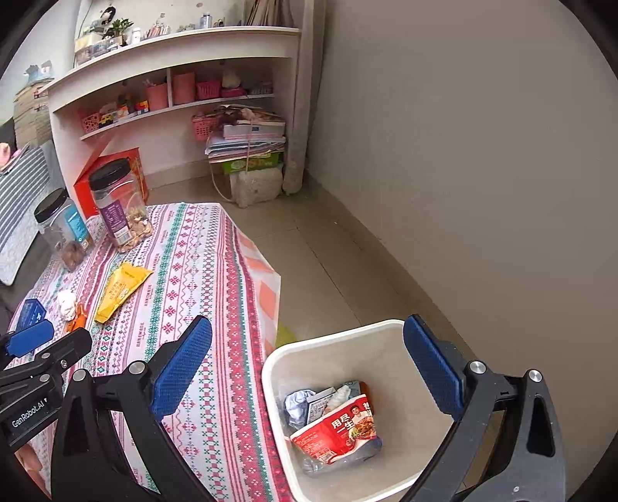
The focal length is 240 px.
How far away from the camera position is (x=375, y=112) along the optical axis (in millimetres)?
600

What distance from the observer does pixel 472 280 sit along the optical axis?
44.7cm

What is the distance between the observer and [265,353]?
11.12 inches

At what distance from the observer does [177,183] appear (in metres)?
1.149

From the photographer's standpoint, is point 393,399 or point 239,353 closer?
point 239,353

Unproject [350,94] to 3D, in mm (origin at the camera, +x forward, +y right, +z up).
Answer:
(669, 140, 534)

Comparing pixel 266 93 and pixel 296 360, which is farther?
pixel 266 93

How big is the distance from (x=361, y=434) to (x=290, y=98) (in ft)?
3.408

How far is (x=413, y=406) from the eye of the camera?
29.1cm

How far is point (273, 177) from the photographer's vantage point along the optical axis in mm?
956

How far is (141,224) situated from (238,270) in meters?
0.236

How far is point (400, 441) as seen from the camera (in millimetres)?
303

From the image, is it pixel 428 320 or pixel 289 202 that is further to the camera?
pixel 289 202

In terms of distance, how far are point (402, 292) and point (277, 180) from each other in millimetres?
669

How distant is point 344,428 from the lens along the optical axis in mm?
314

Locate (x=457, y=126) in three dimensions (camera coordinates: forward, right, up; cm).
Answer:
(38.5, 32.0, 27.2)

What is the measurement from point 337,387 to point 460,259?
39.2 centimetres

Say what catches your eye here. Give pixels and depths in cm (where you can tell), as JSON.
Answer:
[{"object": "clear bottle", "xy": [347, 455]}, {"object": "small carton", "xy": [321, 401], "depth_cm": 38.1}, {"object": "white bin", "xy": [390, 340], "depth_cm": 33.0}]
